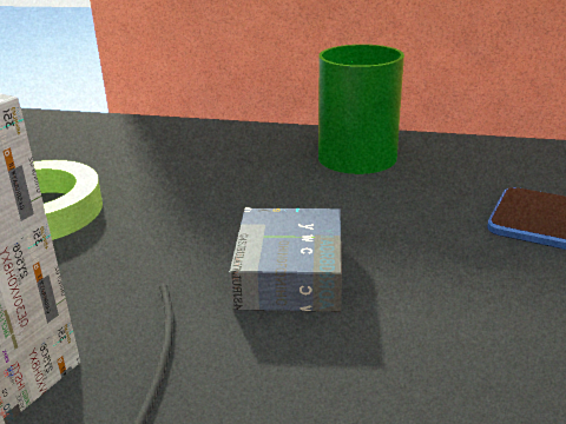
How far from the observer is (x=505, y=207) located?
1.714 ft

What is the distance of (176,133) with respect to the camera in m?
0.71

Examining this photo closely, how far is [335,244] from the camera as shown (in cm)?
43.5

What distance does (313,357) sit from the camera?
381mm

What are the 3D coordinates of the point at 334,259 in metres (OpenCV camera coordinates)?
(0.033, 0.031, 0.419)

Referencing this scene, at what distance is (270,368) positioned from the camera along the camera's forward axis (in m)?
0.37

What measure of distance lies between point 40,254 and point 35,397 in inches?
3.28

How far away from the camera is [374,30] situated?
95.7cm

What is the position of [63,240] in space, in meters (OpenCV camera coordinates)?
(-0.174, 0.023, 0.509)

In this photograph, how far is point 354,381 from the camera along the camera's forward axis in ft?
1.19

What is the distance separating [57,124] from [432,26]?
0.53 meters

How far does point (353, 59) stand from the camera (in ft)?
2.06
